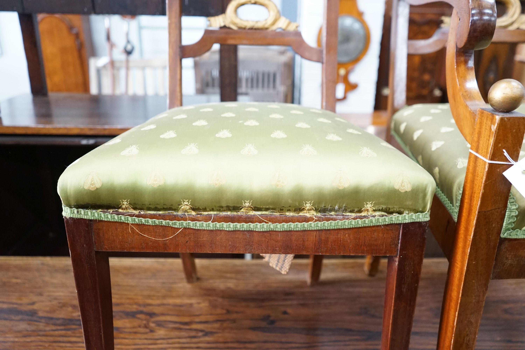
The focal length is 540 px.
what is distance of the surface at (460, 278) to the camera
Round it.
73 cm
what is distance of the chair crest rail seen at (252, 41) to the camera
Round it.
113 cm
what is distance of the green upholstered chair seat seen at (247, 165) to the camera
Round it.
70 cm
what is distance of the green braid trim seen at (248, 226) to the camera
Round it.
73 cm
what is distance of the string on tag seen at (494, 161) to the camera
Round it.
67 cm
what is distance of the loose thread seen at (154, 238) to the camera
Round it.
74 cm
